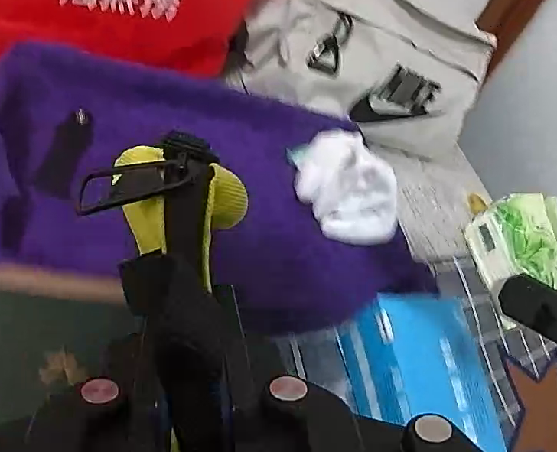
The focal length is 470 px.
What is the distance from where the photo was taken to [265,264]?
1.132 ft

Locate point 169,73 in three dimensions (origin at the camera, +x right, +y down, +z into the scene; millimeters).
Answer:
(-91, -130, 377)

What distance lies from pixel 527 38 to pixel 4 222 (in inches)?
30.80

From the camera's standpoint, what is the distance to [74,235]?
0.278m

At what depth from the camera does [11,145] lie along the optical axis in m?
0.272

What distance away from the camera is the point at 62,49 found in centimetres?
32.9

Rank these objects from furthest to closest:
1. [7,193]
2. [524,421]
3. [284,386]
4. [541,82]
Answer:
[541,82], [524,421], [7,193], [284,386]

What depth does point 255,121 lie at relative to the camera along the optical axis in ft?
1.397

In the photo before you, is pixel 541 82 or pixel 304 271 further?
pixel 541 82

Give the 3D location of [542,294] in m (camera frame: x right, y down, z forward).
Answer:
(0.108, 0.030, 0.169)

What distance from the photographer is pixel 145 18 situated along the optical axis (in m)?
0.344

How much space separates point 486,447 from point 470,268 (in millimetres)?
223

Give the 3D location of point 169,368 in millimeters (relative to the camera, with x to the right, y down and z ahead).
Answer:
(-21, 30, 92)

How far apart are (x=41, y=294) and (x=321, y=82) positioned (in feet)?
1.111

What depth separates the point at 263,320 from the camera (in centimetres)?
29.6

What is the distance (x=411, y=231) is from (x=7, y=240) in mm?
377

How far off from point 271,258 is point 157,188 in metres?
0.216

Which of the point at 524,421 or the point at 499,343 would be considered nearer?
the point at 524,421

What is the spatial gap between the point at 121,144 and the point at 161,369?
11.51 inches

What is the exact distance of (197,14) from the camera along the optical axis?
0.359 meters

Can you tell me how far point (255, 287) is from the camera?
0.328m

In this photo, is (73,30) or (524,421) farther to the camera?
(524,421)

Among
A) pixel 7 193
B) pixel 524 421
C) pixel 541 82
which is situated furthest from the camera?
pixel 541 82
